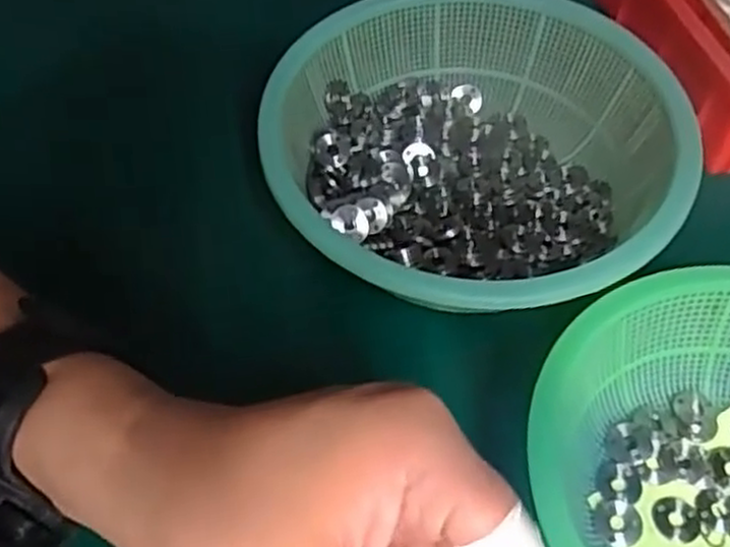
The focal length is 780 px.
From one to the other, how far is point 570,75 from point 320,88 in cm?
13.0

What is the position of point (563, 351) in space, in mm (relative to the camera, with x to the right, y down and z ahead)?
(73, 28, 292)

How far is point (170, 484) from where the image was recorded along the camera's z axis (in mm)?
208

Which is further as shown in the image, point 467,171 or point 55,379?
point 467,171

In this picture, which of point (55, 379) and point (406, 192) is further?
point (406, 192)

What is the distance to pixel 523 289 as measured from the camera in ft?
0.967

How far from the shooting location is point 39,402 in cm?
22.9

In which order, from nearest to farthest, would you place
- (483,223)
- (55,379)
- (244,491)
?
(244,491) → (55,379) → (483,223)

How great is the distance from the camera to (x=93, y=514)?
219mm

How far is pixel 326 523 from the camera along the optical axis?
0.647ft

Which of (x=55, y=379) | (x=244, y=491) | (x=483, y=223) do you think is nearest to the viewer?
(x=244, y=491)

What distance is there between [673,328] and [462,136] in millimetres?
150

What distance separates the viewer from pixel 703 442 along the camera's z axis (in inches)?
12.60

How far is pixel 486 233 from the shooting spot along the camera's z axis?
0.370 m

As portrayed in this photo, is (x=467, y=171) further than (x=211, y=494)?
Yes

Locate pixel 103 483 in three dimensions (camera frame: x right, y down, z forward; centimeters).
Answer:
(-7.2, 5.7, 21.4)

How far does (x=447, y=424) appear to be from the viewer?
212 mm

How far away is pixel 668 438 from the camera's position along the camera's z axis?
31.8 centimetres

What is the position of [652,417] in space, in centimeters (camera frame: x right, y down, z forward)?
(11.7, 5.8, 32.5)

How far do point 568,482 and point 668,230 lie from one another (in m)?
0.106

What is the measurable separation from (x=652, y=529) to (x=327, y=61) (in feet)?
0.830

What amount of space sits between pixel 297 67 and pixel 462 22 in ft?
0.317

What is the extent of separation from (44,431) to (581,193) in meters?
0.273
